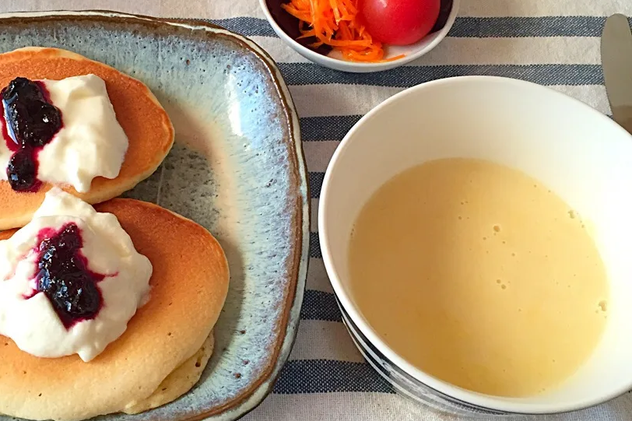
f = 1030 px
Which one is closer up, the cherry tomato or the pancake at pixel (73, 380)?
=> The pancake
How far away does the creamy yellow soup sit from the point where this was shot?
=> 38.8 cm
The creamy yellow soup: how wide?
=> 10.1 cm
